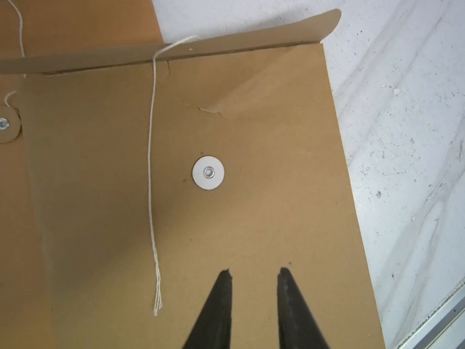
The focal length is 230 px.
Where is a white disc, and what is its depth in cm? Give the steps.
Pixel: (209, 168)
Endpoints: (192, 172), (224, 172)
Size in the image = 224 - 192 = 32 px
Real size: about 2.4 cm
Distance = focal length * real size / size in the image = 230 * 2.4 / 32 = 17.2 cm
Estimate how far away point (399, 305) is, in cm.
21.8
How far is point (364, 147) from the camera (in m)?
0.22
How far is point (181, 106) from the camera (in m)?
0.18
